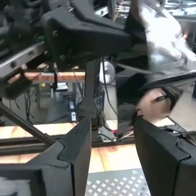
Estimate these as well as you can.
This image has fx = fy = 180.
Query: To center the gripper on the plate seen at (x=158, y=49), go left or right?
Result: Right.
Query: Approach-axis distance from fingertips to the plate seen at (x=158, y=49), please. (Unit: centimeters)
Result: About 4.6 cm.
